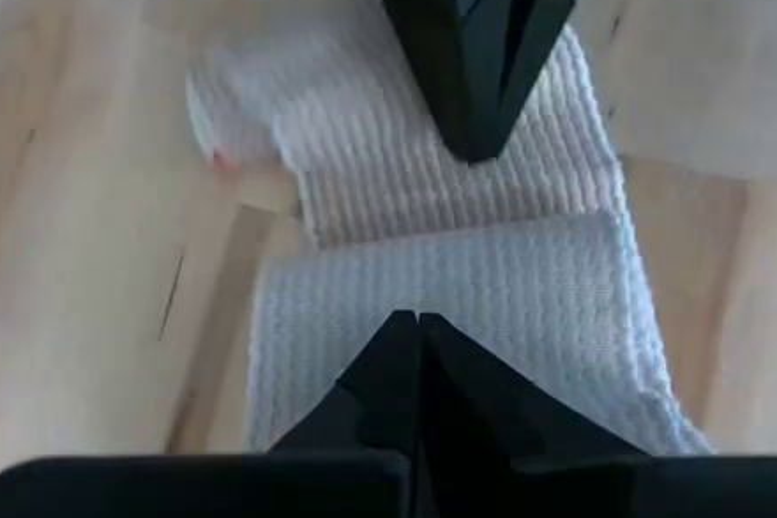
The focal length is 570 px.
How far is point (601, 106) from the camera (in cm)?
13.7
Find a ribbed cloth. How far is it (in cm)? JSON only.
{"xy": [521, 264], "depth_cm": 11.3}
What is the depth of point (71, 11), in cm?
15.8
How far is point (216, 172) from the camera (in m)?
0.145
